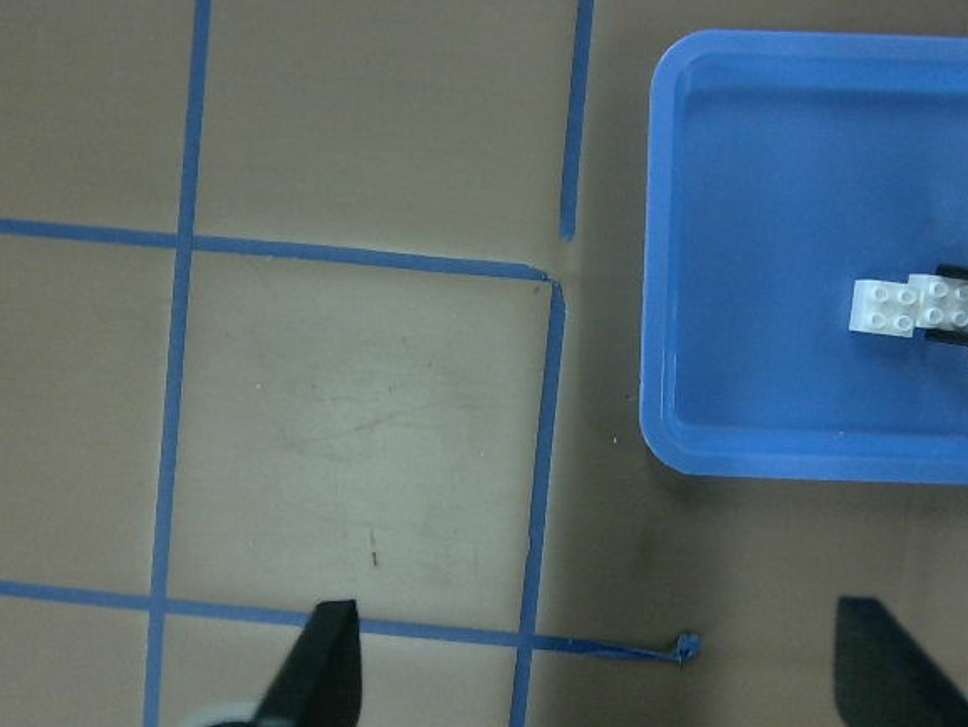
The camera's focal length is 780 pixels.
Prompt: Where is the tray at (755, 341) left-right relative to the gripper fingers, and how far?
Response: From here, 12.1 cm to the right.

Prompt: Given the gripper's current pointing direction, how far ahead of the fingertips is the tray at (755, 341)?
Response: Looks like 33.6 cm.

